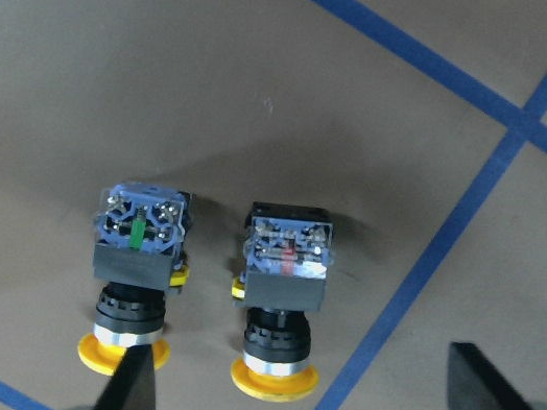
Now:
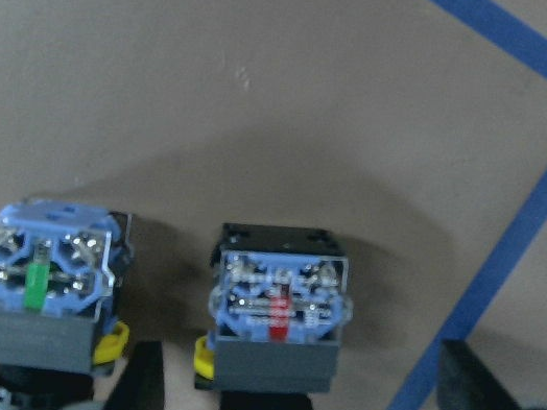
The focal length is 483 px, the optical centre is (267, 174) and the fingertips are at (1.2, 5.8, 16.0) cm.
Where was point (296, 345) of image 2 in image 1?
[297, 278]
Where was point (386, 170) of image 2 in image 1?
[365, 169]
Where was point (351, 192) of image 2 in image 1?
[340, 183]
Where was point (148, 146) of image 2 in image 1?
[205, 149]
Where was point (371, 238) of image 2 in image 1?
[353, 215]
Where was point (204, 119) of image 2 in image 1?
[242, 132]
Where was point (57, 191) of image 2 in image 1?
[145, 177]
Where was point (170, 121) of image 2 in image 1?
[220, 133]
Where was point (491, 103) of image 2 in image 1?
[439, 125]
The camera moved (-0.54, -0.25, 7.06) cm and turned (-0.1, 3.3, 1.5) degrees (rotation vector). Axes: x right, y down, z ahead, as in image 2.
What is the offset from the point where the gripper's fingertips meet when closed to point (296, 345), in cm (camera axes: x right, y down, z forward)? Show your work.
In image 1: (297, 278)
Lens distortion: small
With the camera's turn undone = (297, 278) rotated by (0.1, -3.3, -1.5) degrees = (272, 276)
Disparity in y = 276 - 345 = -69 px
Pixels from centre = 276 - 174 = 102 px
Depth = (focal length * move down - pixels from centre * move ahead) / disparity = (483 * (-0.25) - 102 * 7.06) / (-69) = (-120.75 - 720.12) / (-69) = -840.87 / (-69) = 12.2 cm
Right of the camera = (x - centre x) * depth / focal length = (296 - 267) * 12.2 / 483 = 0.7 cm
Down from the camera = (y - centre y) * depth / focal length = (345 - 174) * 12.2 / 483 = 4.3 cm
From the fingertips = (right, down, depth) - fingertips = (0.7, 4.3, 12.2) - (1.2, 5.8, 16.0) = (-0.5, -1.5, -3.8) cm
If I closed now, would that point be between the fingertips? no
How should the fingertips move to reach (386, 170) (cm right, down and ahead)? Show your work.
In image 1: (365, 169)
Lens distortion: small
With the camera's turn undone = (365, 169) rotated by (0.1, -3.3, -1.5) degrees = (336, 166)
Disparity in x = 336 - 386 = -50 px
Pixels from centre = 336 - 267 = 69 px
Depth = (focal length * move right - pixels from centre * move ahead) / disparity = (483 * (-0.54) - 69 * 7.06) / (-50) = (-260.82 - 487.14) / (-50) = -747.96 / (-50) = 15.0 cm
Right of the camera = (x - centre x) * depth / focal length = (386 - 267) * 15.0 / 483 = 3.7 cm
Down from the camera = (y - centre y) * depth / focal length = (170 - 174) * 15.0 / 483 = -0.1 cm
From the fingertips = (right, down, depth) - fingertips = (3.7, -0.1, 15.0) - (1.2, 5.8, 16.0) = (2.5, -5.9, -1.0) cm
If I closed now, would that point be between the fingertips? no
